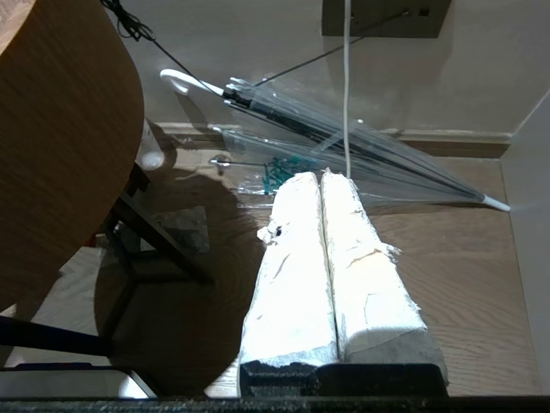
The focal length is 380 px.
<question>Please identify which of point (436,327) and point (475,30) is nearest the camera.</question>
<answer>point (475,30)</answer>
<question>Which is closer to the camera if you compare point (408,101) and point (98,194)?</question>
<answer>point (98,194)</answer>
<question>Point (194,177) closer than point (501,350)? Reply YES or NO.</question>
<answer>NO</answer>
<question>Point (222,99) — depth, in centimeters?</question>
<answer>71.4 cm</answer>
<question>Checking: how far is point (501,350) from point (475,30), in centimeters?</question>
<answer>55.7 cm</answer>
